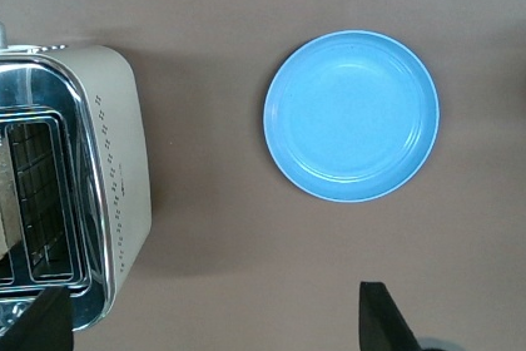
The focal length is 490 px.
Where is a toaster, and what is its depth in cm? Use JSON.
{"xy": [54, 110], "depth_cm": 38.7}
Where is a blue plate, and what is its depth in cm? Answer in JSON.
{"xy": [352, 110], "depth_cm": 56.4}
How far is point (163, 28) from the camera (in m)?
0.557
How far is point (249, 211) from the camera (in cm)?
59.5
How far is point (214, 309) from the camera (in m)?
0.620
